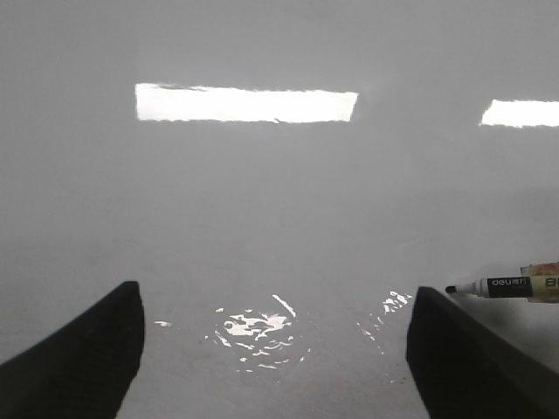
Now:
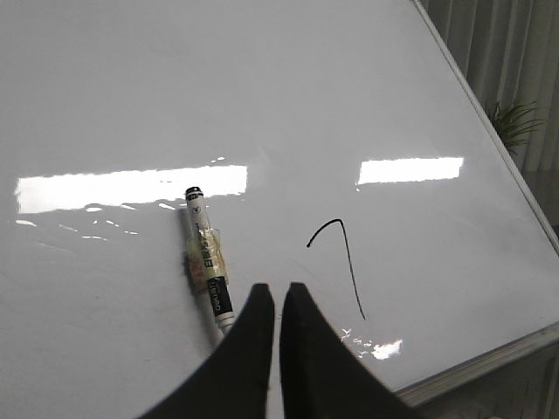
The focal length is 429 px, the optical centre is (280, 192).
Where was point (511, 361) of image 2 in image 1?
out of view
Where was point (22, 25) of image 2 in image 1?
out of view
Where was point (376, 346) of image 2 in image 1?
out of view
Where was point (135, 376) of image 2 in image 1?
out of view
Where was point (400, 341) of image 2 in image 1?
out of view
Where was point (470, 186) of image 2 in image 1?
out of view
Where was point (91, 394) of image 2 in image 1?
out of view
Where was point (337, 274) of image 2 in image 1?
hidden
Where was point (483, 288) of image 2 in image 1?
out of view
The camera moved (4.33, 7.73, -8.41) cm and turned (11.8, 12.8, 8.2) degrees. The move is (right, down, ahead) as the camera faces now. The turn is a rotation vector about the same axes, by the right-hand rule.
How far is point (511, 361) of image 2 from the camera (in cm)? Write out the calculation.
Same point in image 1: out of view, so can't triangulate
Depth by eye ≈ 46.5 cm
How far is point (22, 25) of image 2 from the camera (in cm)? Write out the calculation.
Same point in image 1: out of view, so can't triangulate
Depth by eye ≈ 38.1 cm
